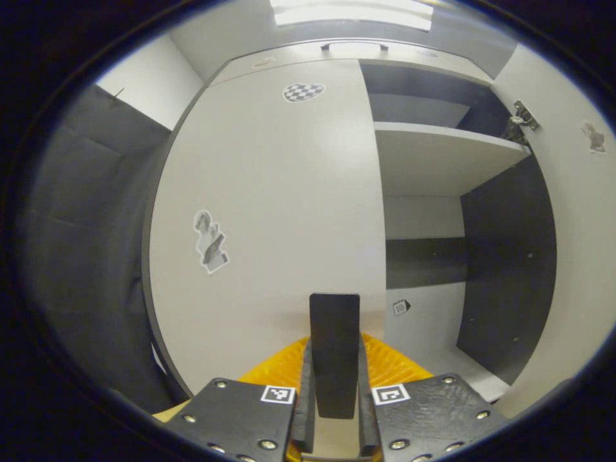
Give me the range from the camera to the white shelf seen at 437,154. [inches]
8.3
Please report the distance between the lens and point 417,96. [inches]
10.1
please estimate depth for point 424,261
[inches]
15.0
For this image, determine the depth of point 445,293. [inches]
14.4
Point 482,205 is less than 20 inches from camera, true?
Yes.
